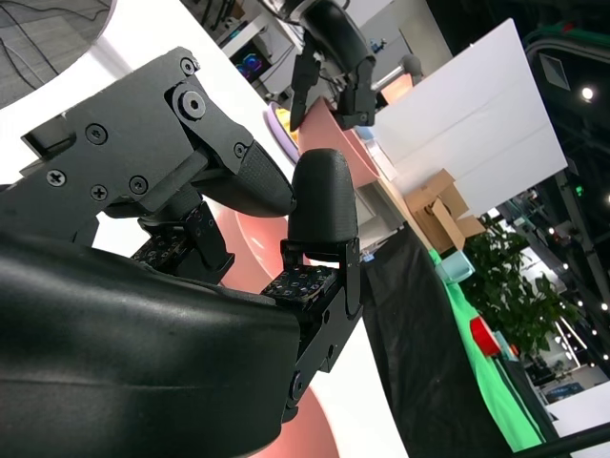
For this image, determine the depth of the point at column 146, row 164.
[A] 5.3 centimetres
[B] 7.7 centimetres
[B]
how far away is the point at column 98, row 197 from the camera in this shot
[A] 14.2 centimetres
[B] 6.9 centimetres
[B]
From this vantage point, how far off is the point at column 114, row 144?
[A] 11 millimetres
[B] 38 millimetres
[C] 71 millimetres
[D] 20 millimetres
[C]
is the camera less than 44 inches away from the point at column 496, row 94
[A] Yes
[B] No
[B]
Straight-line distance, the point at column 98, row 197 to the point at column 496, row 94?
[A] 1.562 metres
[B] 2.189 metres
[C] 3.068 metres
[B]
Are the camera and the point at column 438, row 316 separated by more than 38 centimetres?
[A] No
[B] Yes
[B]
